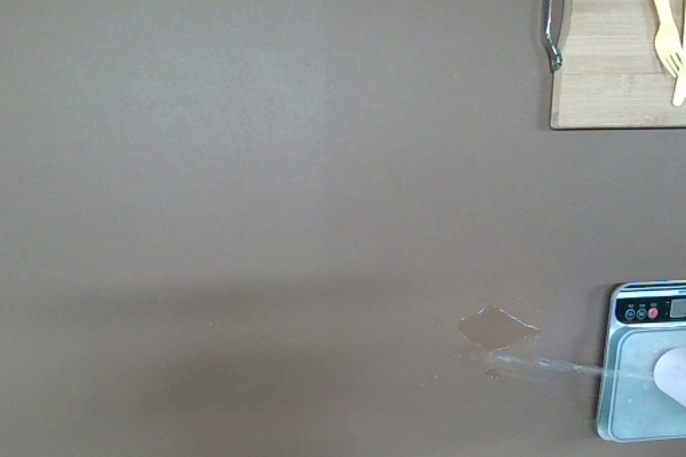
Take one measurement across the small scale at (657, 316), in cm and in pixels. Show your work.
Real size ≈ 19.7 cm
Edges: (654, 282), (654, 438)
Size in pixels = 438 - 282 = 156 px
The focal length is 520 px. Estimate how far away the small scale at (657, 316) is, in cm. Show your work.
Distance from the camera = focal length * real size / size in pixels = 520 * 19.7 / 156 = 65.7 cm
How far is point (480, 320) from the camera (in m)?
0.619
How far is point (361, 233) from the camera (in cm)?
58.1
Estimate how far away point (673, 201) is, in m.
0.608
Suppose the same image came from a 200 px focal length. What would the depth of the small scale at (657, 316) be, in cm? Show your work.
Distance from the camera = focal length * real size / size in pixels = 200 * 19.7 / 156 = 25.3 cm
